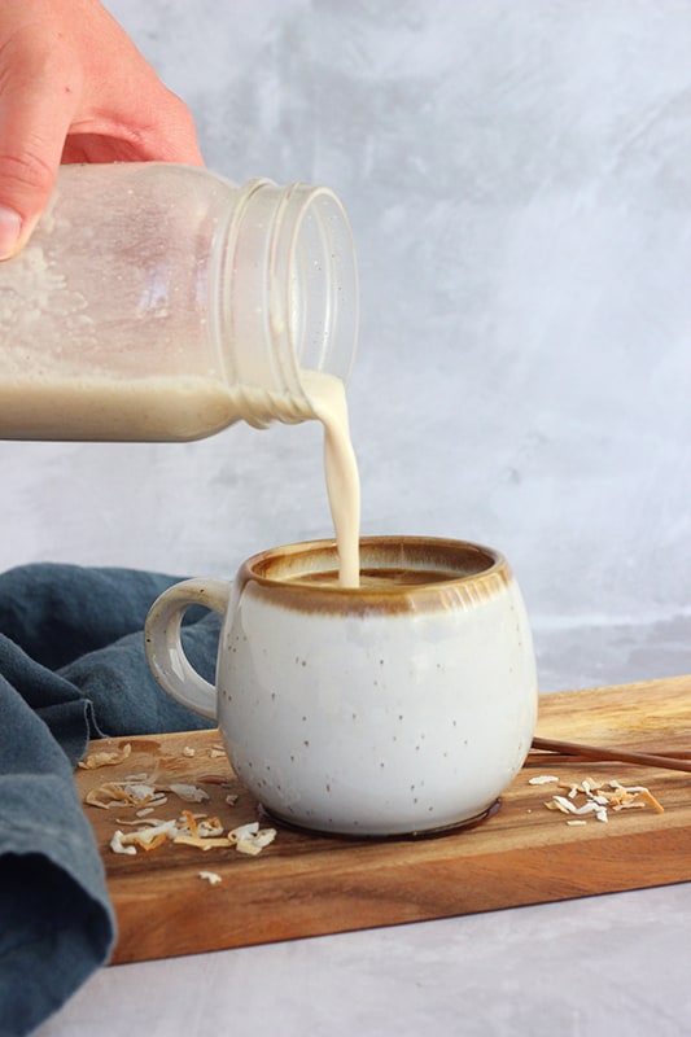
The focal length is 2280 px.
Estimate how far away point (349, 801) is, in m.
0.665
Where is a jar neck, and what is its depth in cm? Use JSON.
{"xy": [284, 297], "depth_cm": 69.5}
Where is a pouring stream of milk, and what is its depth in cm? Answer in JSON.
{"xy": [339, 469], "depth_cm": 72.6}
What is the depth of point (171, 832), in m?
0.687
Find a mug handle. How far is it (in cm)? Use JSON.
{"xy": [171, 644], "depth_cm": 72.9}
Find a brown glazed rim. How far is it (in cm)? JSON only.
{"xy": [376, 554], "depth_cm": 73.6}
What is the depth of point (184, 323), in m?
0.697
